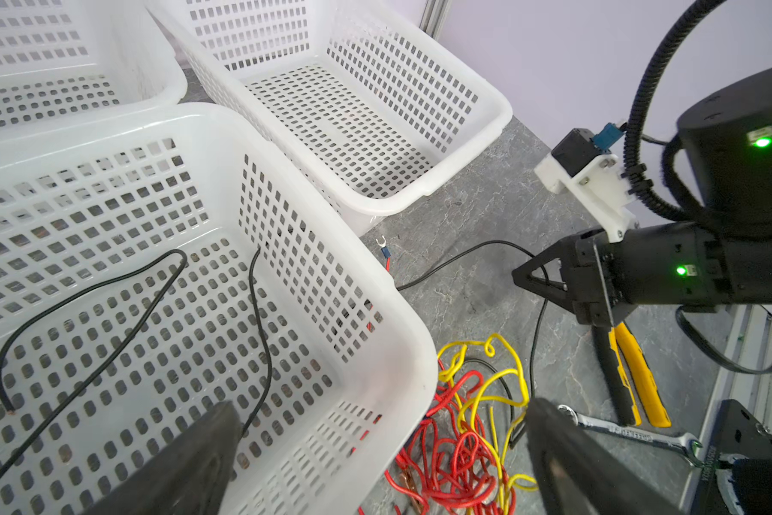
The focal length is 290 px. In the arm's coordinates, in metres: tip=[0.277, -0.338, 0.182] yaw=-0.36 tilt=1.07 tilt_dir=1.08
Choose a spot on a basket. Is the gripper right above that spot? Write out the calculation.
Basket: at (100, 194)
Going straight down, the gripper lands at: (335, 439)
Offset right in the picture ≈ -0.178 m
Offset up in the picture ≈ 0.139 m
Picture right, in the arm's axes = (cos(yaw), sin(yaw)) = (cos(-0.36), sin(-0.36)) = (0.936, -0.352)
Picture up, in the arm's axes = (-sin(yaw), cos(yaw)) = (0.352, 0.936)
Move = offset right * picture right + offset up * picture up = -0.178 * (0.936, -0.352) + 0.139 * (0.352, 0.936) = (-0.118, 0.193) m
Goal = tip + move = (0.277, -0.338) + (-0.118, 0.193) = (0.159, -0.145) m
Distance to move = sqrt((-0.118)^2 + 0.193^2) = 0.226 m
Lined up (within 0.02 m)? 0.226 >= 0.02, so no
